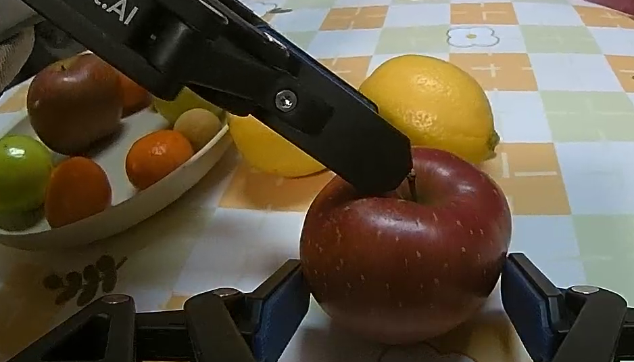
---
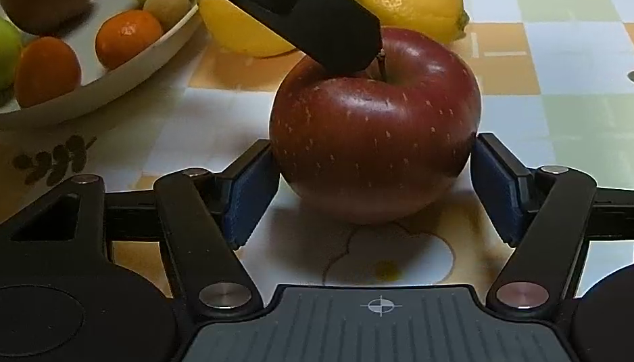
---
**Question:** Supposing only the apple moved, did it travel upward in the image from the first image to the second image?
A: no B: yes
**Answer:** B

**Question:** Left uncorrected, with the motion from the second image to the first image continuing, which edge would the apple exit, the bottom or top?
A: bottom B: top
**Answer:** A

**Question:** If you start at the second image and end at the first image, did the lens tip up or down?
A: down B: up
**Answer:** B

